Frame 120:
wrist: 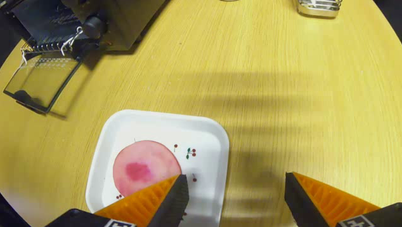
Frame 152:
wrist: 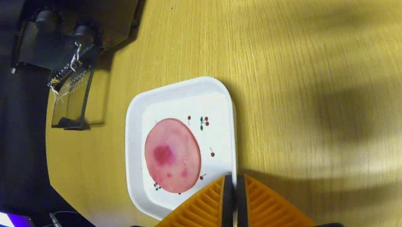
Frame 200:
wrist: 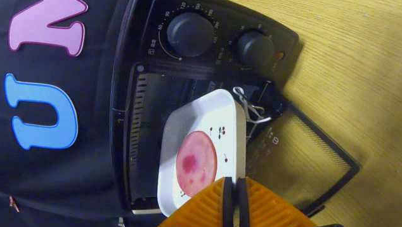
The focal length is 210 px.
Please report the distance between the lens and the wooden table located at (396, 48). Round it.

11 centimeters.

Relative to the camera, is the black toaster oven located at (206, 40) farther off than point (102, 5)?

No.

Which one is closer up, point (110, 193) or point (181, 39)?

Point (181, 39).

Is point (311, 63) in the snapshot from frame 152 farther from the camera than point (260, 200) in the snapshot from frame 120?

No.

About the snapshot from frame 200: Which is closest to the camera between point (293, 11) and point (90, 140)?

Point (293, 11).

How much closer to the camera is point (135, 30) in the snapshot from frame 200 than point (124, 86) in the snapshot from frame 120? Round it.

15 centimeters.

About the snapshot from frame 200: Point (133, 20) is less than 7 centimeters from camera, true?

No.

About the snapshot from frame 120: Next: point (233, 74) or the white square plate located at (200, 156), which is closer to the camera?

The white square plate located at (200, 156).

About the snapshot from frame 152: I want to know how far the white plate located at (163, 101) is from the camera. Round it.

22 centimeters.

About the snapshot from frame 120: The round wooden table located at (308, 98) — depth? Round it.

21 centimeters.

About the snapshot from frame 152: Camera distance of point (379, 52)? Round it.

11 centimeters.

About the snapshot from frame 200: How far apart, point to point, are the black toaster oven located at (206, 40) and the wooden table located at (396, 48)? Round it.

17 centimeters.

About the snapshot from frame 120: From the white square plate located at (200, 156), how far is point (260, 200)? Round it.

8 centimeters.

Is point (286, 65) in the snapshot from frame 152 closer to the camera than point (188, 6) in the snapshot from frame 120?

Yes.

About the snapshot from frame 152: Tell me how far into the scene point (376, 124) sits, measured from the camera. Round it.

11 centimeters.

